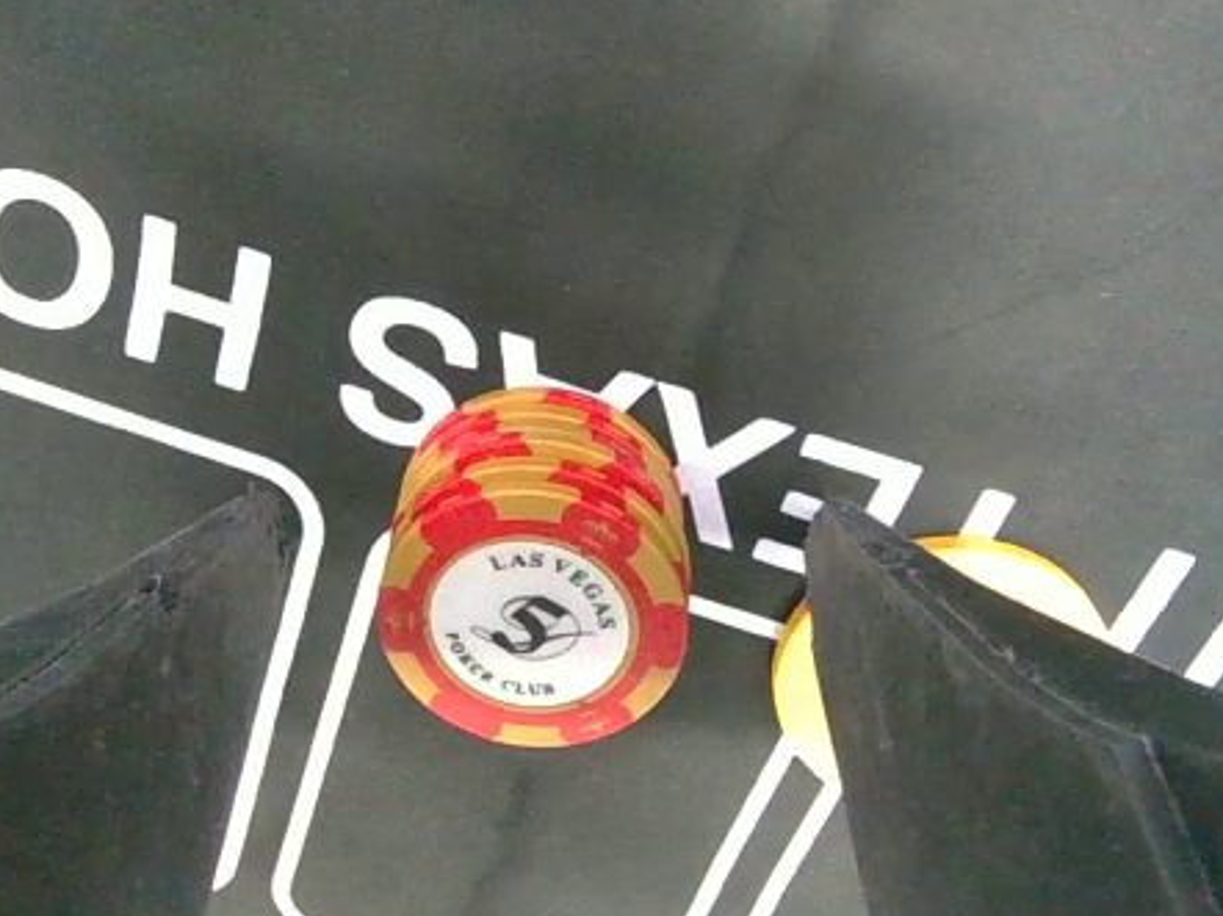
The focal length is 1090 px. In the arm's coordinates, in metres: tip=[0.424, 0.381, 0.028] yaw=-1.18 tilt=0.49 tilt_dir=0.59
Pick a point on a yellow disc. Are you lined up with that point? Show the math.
Yellow disc: at (1061, 590)
Spot straight below the gripper: (538, 523)
Offset right in the picture ≈ 0.073 m
Offset up in the picture ≈ -0.009 m
Picture right, in the arm's axes = (cos(yaw), sin(yaw)) = (cos(-1.18), sin(-1.18)) = (0.381, -0.925)
Picture up, in the arm's axes = (-sin(yaw), cos(yaw)) = (0.925, 0.381)
Move = offset right × picture right + offset up × picture up = 0.073 × (0.381, -0.925) + (-0.009) × (0.925, 0.381) = (0.019, -0.071) m
New position = tip + move = (0.424, 0.381) + (0.019, -0.071) = (0.443, 0.310) m
Length of the move = √(0.019² + (-0.071)²) = 0.073 m
Lined up (within 0.02 m)? 0.073 ≥ 0.02, so no
